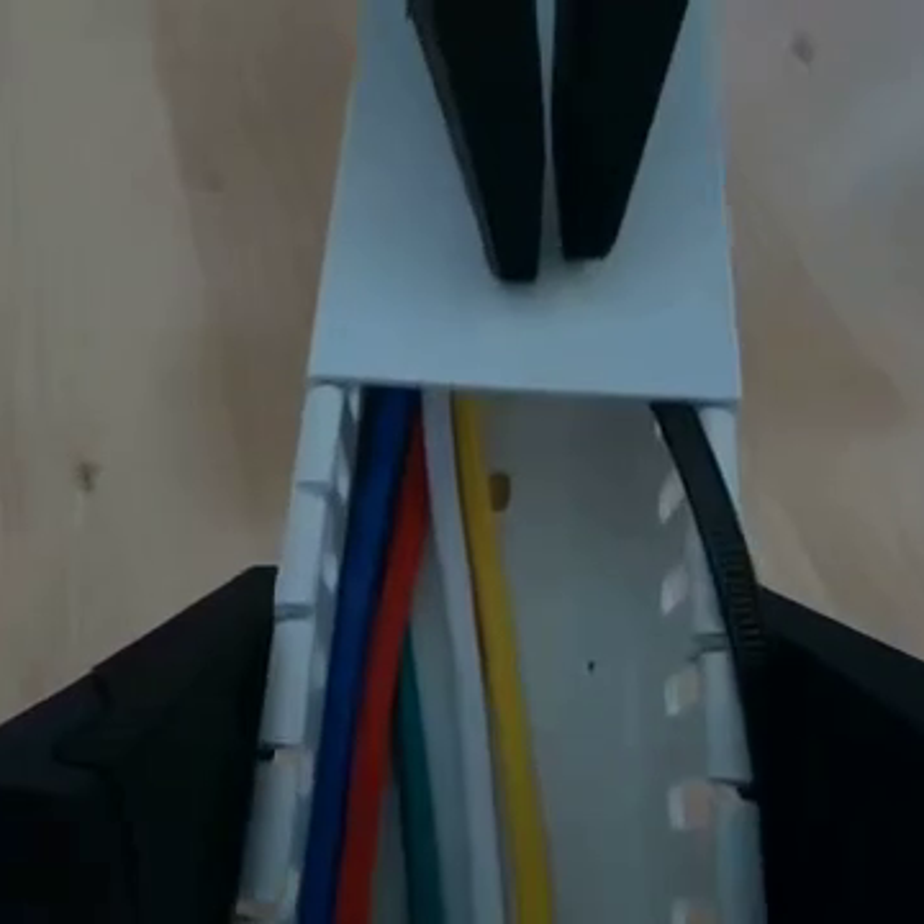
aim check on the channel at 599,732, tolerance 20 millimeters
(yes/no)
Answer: no
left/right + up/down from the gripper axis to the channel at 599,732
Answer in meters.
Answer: right: 0.018, then down: 0.025
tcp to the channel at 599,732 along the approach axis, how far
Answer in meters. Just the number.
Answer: 0.007
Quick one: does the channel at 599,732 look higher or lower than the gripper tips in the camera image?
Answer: lower
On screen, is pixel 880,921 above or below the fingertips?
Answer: below
